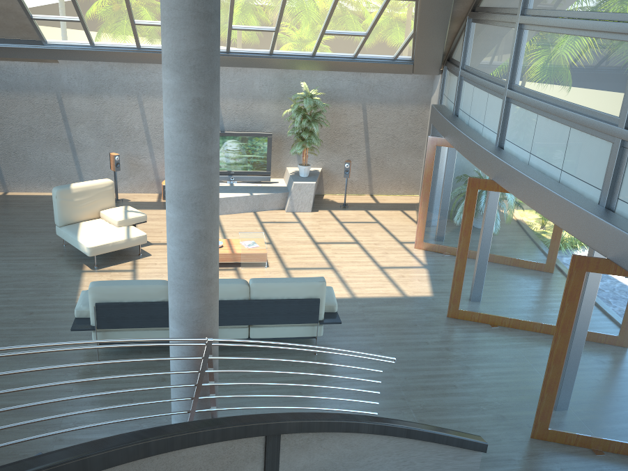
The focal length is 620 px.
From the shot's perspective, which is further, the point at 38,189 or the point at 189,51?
the point at 38,189

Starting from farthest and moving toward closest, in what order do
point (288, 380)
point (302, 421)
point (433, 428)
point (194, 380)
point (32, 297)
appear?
point (32, 297) → point (288, 380) → point (194, 380) → point (433, 428) → point (302, 421)

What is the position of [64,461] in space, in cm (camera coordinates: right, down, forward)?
(-86, 78, 211)

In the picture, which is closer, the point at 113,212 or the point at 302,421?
the point at 302,421

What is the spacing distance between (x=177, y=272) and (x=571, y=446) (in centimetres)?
426

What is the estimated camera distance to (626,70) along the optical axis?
560 cm

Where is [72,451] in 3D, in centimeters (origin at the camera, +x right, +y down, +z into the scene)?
(-87, 78, 222)

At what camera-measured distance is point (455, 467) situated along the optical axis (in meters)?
4.56

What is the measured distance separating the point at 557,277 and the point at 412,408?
111 inches

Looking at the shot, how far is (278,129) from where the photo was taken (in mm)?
12784

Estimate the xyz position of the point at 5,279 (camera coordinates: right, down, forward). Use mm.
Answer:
(-4368, 628, 8703)

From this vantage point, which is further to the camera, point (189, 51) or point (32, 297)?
point (32, 297)

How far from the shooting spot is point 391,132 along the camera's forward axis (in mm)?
13219

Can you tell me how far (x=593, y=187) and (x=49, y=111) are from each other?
997 cm

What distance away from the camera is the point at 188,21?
151 inches

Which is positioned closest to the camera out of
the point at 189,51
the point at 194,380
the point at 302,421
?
the point at 302,421

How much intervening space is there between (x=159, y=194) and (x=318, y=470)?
9.89 meters

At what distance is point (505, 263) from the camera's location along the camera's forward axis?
8017 millimetres

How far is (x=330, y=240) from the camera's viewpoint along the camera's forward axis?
10910 millimetres

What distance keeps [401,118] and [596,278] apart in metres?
8.19

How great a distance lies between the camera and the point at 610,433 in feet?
19.6

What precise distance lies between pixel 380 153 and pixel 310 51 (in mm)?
3119

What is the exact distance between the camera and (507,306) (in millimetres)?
8205
